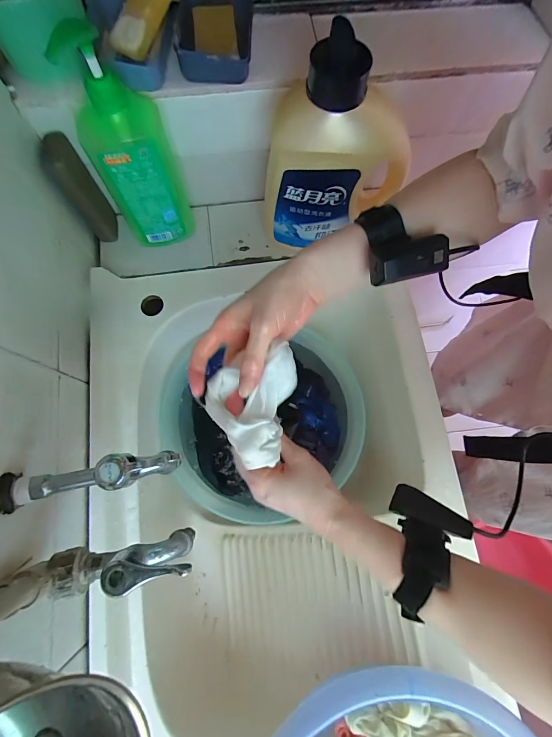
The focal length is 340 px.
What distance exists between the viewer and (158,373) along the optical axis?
52.5 cm

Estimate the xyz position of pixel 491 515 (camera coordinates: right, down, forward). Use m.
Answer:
(0.391, 0.268, 0.620)

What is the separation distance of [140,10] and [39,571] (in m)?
0.560

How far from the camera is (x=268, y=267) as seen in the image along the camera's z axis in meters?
0.539

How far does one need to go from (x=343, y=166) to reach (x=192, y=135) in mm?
210

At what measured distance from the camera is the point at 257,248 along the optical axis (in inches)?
21.35

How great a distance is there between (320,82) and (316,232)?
0.185 meters

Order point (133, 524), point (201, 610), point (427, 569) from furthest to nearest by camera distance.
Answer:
point (201, 610) → point (133, 524) → point (427, 569)

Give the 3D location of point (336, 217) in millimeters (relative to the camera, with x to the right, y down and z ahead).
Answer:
(81, -202, 456)

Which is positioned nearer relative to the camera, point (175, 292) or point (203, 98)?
point (203, 98)

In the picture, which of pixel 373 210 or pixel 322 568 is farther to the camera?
pixel 322 568

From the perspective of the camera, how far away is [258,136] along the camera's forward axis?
461mm

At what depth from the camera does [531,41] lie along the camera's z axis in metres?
0.471

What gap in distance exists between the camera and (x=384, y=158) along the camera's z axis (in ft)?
1.250

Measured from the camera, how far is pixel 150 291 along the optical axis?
0.519 meters

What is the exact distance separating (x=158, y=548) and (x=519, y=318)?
572 millimetres

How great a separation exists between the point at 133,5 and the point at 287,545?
691 millimetres

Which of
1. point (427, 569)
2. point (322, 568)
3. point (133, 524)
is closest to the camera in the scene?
point (427, 569)

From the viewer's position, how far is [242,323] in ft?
1.077

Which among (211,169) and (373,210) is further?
(211,169)

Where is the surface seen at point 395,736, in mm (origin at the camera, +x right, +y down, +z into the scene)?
(119, 364, 338)

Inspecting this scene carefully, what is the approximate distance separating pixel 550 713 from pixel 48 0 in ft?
2.307

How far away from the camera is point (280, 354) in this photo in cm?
31.5
